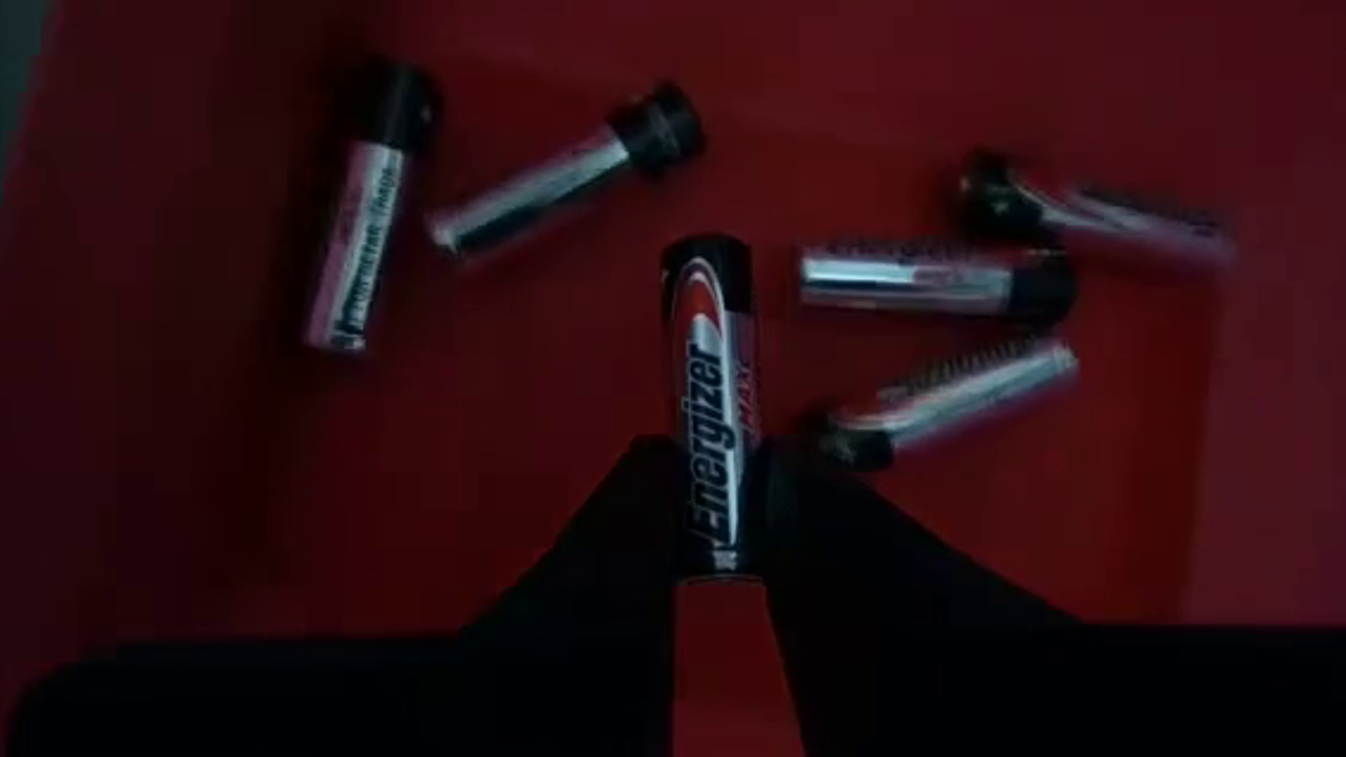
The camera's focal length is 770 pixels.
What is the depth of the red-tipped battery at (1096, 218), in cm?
14.0
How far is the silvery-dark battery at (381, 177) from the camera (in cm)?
12.8
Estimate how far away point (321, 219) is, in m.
0.129
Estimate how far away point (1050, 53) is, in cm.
15.0
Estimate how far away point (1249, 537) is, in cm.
14.6
